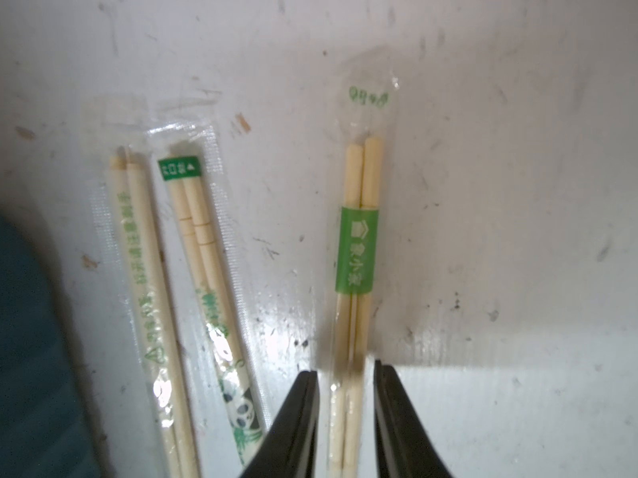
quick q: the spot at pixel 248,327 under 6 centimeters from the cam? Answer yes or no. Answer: No
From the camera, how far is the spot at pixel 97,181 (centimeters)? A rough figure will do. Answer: 9 centimeters
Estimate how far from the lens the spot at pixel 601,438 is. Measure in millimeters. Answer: 99 millimeters
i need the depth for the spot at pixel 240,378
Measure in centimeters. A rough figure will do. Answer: 11 centimeters
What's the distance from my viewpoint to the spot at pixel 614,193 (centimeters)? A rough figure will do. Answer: 8 centimeters
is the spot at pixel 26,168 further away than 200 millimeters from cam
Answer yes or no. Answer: No
